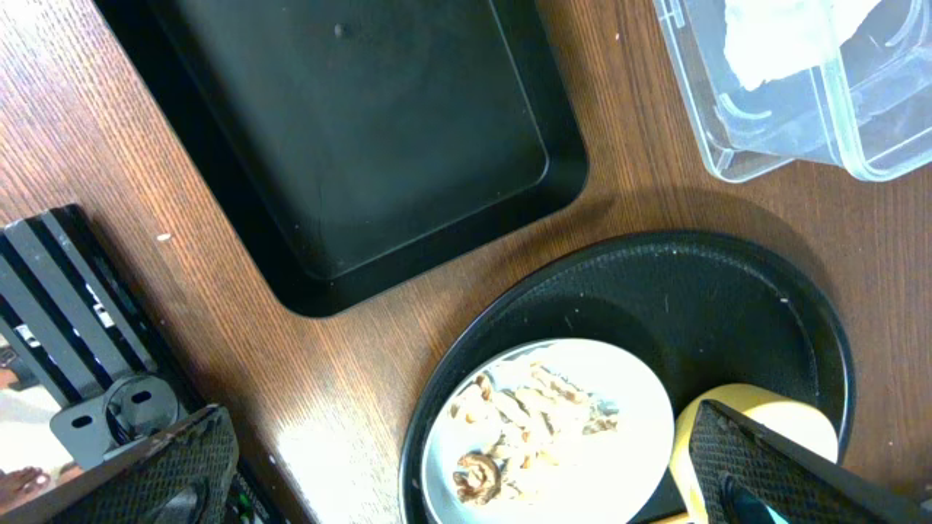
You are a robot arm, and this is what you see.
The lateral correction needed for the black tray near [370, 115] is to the left.
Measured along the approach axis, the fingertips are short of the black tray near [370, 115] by eight inches.
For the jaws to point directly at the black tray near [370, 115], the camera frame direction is up.
